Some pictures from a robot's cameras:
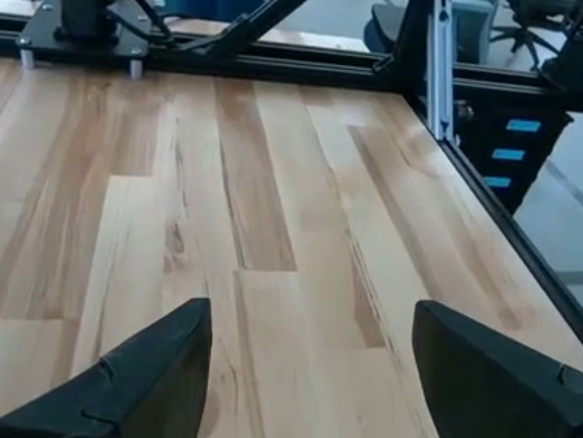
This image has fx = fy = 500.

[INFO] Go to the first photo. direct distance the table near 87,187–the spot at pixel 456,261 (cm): 28.3
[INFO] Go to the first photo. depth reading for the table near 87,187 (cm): 37.2
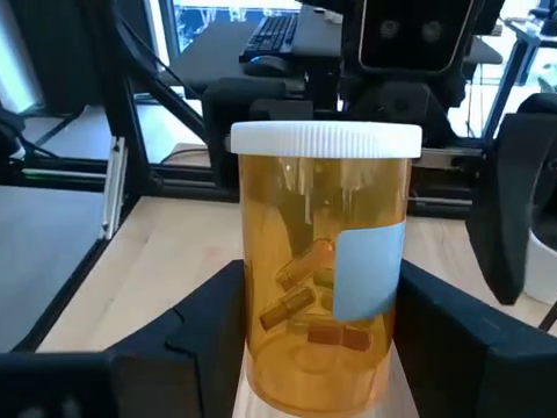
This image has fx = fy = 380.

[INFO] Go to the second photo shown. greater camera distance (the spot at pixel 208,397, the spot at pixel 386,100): spot at pixel 386,100
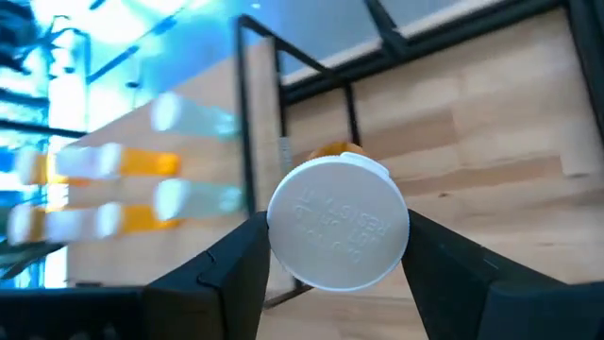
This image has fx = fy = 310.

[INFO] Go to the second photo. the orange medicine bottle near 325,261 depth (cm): 8.2
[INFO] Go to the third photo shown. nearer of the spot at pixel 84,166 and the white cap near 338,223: white cap near 338,223
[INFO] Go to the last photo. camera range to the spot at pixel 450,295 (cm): 7.2
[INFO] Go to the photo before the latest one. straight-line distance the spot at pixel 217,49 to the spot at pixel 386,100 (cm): 101.3
